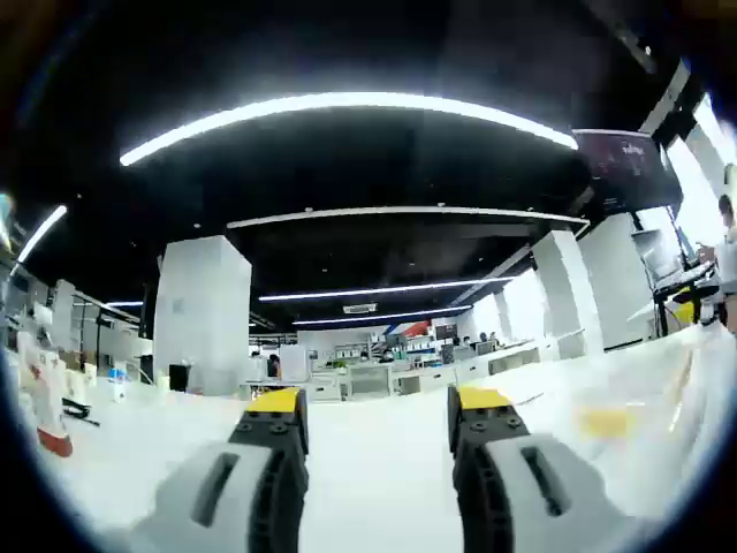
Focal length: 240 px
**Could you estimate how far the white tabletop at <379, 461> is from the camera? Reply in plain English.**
The white tabletop at <379, 461> sits about 1.0 feet away.

